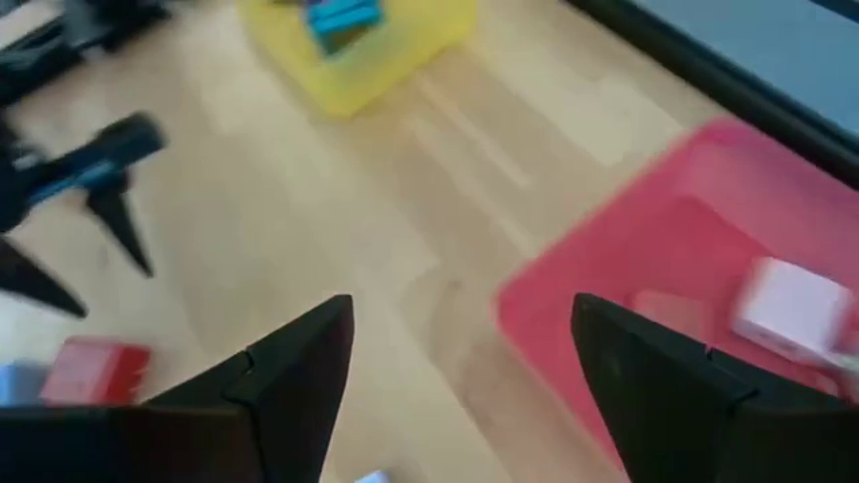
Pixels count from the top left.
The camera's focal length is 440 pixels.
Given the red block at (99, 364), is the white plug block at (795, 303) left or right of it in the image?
Right.
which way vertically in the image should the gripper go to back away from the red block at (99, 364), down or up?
Up.
